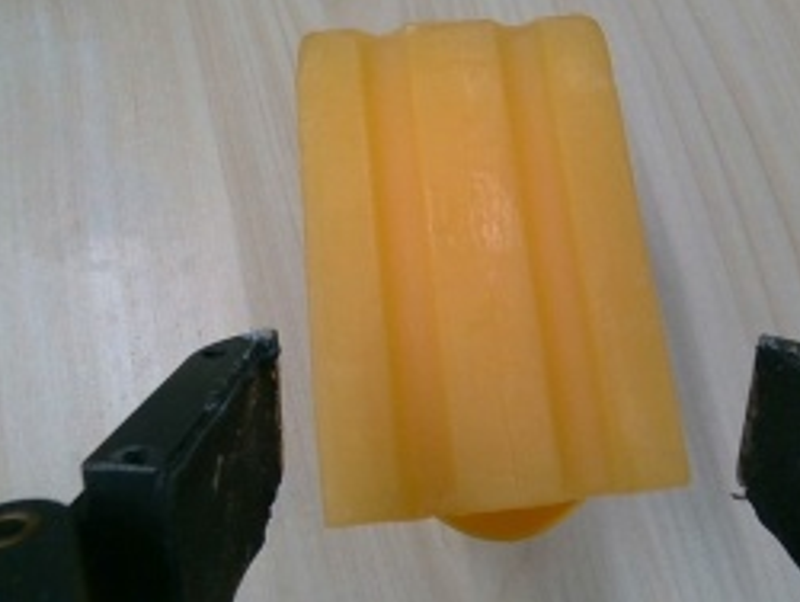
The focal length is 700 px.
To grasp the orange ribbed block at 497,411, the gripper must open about 6.9 cm.
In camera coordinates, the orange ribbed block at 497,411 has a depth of 13.4 cm.
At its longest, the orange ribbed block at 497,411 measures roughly 11.6 cm.
